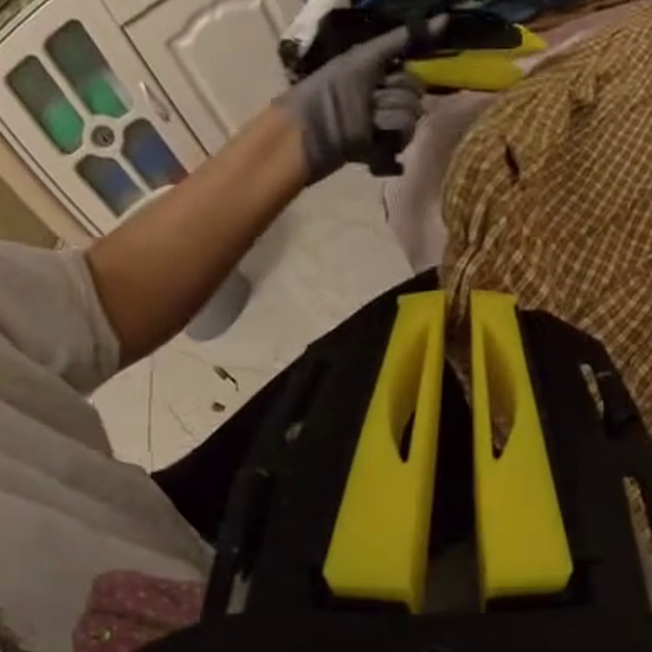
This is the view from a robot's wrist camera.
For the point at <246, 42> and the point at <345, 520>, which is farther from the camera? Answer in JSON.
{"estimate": "point at <246, 42>"}
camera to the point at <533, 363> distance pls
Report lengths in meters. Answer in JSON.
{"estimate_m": 0.09}
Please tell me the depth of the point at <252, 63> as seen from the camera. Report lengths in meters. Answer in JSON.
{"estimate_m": 1.47}
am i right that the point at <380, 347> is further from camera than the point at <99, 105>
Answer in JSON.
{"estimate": false}
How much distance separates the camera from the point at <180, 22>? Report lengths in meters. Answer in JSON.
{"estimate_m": 1.32}
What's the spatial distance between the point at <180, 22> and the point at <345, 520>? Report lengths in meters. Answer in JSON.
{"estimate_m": 1.65}
